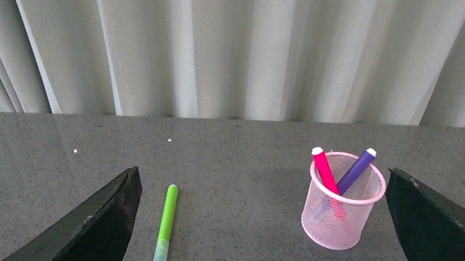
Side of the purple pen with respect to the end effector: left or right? right
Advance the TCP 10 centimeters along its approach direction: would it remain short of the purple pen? yep
